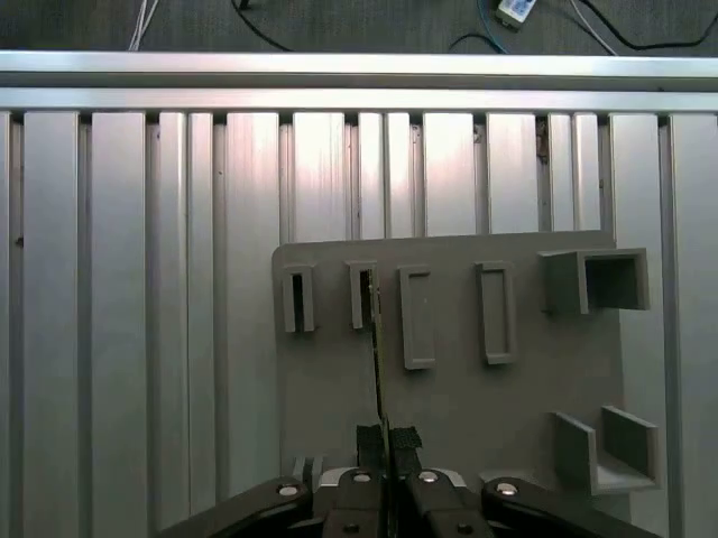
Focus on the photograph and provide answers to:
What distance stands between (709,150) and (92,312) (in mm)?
397

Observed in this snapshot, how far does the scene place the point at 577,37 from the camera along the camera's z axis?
117.1cm

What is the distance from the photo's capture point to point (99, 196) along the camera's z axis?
0.265m

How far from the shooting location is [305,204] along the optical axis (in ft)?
0.885

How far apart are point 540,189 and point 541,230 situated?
0.026 m

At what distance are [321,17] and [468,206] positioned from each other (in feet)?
3.516

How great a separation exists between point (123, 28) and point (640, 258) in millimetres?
1308

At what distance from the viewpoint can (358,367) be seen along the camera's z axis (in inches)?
10.30

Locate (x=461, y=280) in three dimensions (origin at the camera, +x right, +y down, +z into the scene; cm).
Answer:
(6.2, 0.3, 26.5)

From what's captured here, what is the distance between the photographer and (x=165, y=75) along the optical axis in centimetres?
26.5

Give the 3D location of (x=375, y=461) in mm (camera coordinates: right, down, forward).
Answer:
(5, 56, 133)

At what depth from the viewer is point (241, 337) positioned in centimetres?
26.5

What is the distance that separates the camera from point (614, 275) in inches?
9.81

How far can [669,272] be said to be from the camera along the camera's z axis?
0.279m

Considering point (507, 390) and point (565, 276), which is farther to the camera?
point (507, 390)

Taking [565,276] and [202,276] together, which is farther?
[202,276]

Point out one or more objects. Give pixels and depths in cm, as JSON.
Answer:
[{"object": "grey holder", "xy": [505, 416], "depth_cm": 26.4}]
